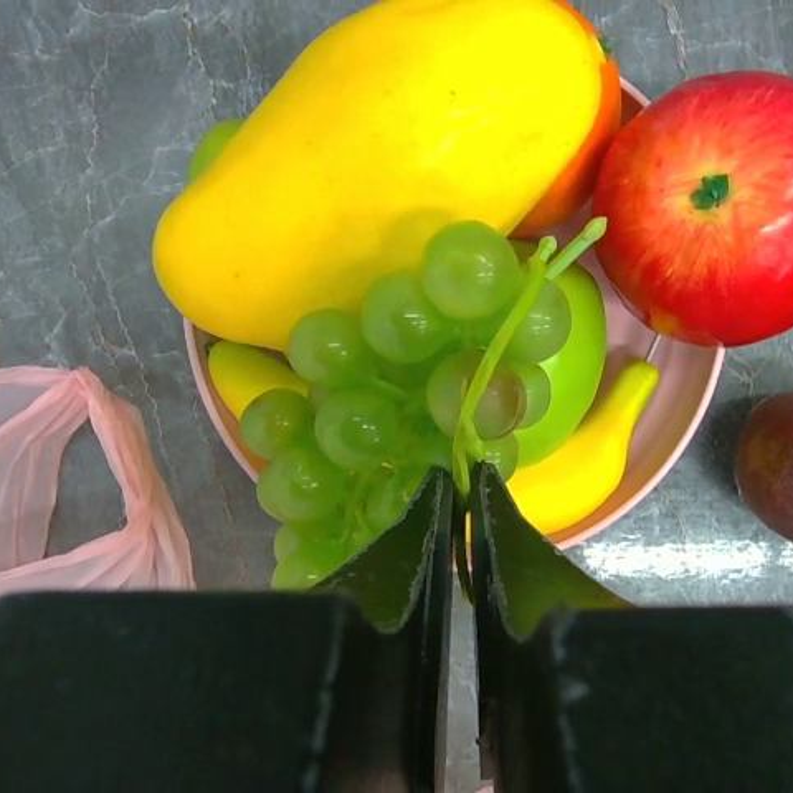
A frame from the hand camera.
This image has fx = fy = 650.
> To get closer to the red apple, which way should the gripper slide sideways in the camera's view, right or left?
Options: left | right
right
> When the gripper slides sideways to push the red apple, which side of the gripper trails, left or right, from the camera's view?
Options: right | left
left
